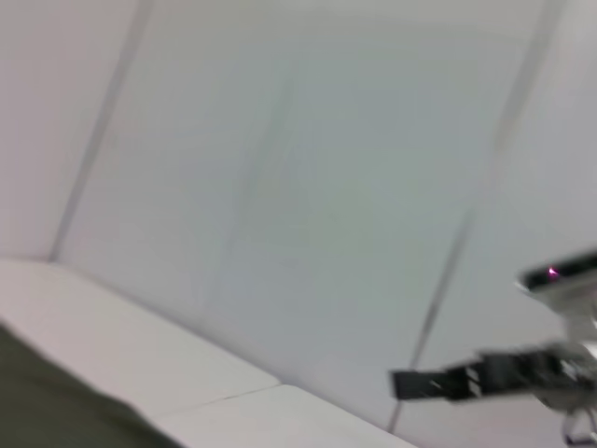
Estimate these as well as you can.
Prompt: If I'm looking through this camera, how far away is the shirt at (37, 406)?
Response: 22.2in

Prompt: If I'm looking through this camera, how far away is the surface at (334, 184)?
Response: 36.8in

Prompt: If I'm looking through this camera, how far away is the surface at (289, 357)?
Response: 37.0in

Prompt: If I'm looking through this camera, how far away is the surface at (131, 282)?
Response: 43.6in

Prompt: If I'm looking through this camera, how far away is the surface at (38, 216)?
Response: 44.0in

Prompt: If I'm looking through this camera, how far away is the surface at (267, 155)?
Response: 39.6in

